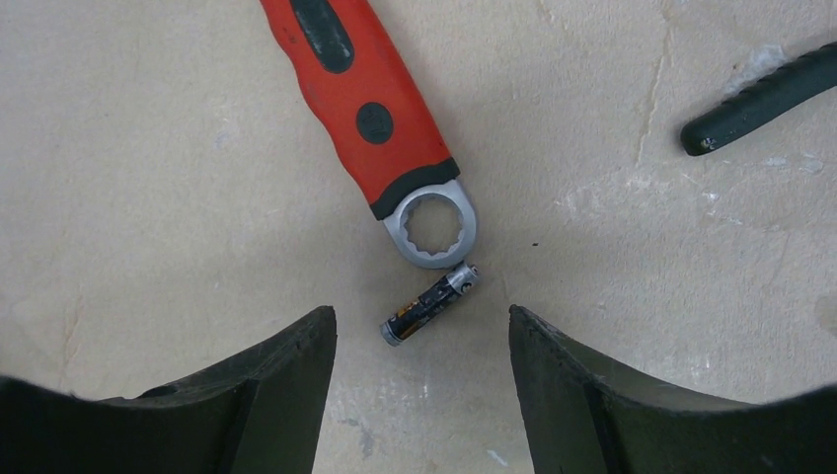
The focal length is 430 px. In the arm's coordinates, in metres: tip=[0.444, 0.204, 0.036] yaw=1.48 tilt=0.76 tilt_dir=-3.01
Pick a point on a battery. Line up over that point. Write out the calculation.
Battery: pixel (451, 286)
Spot straight below the gripper: (425, 313)
Error right in the picture ≈ 0.009 m
Error up in the picture ≈ 0.010 m
Picture right, in the arm's axes = (cos(yaw), sin(yaw)) = (cos(1.48), sin(1.48)) = (0.091, 0.996)
Picture up, in the arm's axes = (-sin(yaw), cos(yaw)) = (-0.996, 0.091)
Move = error right × picture right + error up × picture up = 0.009 × (0.091, 0.996) + 0.010 × (-0.996, 0.091) = (-0.009, 0.010) m
Target = tip + move = (0.444, 0.204) + (-0.009, 0.010) = (0.435, 0.214) m
Length of the move = √((-0.009)² + 0.010²) = 0.013 m
Lined up to begin with (within 0.02 m)? 0.013 < 0.02, so yes
